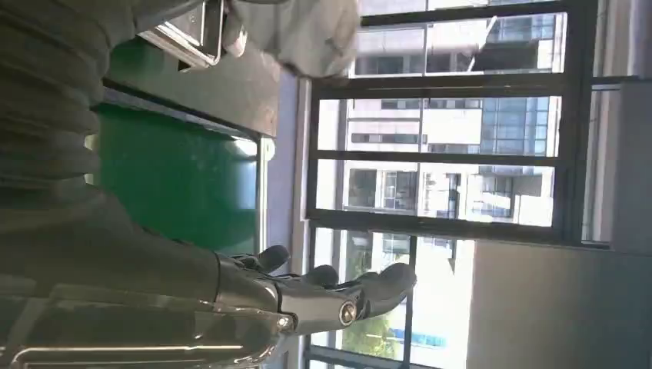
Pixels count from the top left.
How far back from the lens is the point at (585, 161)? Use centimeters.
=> Looks like 233.0 cm.
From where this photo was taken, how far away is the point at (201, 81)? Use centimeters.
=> 52.0 cm, roughly.
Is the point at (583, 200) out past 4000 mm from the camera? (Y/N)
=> N
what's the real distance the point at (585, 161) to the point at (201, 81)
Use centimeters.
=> It's about 272.1 cm.
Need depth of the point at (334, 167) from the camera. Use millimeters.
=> About 2913 mm from the camera.
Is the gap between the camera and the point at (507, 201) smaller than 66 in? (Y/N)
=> N
